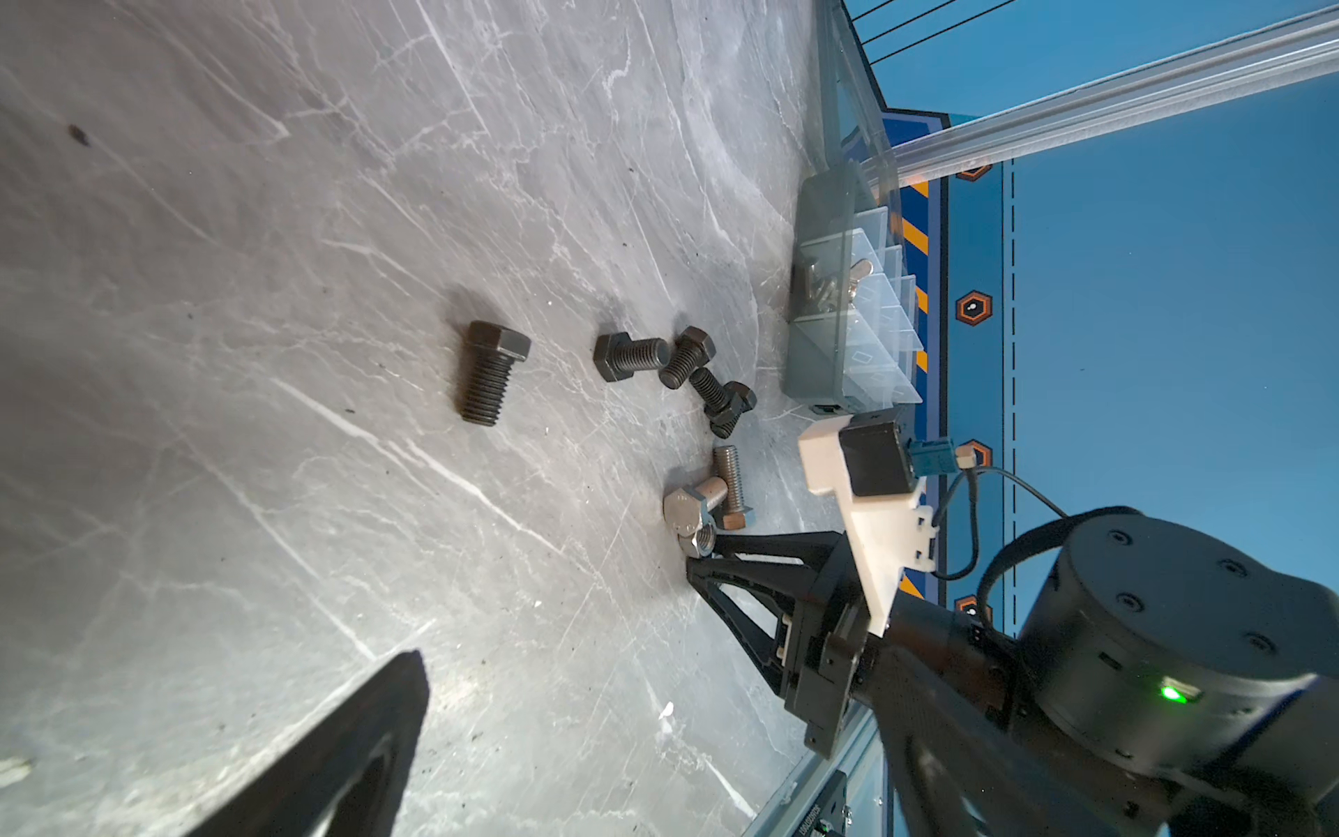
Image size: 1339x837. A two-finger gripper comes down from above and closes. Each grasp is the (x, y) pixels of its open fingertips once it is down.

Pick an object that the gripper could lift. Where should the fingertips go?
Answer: [[414, 402], [542, 343]]

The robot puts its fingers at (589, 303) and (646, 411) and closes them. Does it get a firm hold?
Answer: Yes

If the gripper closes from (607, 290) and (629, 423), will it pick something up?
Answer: Yes

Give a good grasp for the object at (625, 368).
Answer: [[603, 389], [637, 325]]

